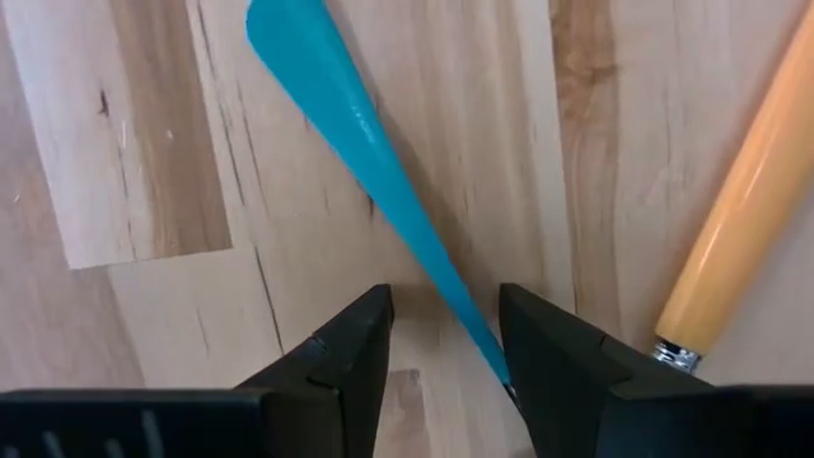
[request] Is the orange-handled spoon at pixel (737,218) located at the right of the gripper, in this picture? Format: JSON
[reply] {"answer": true}
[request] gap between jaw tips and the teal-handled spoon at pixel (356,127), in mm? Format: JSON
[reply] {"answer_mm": 51}
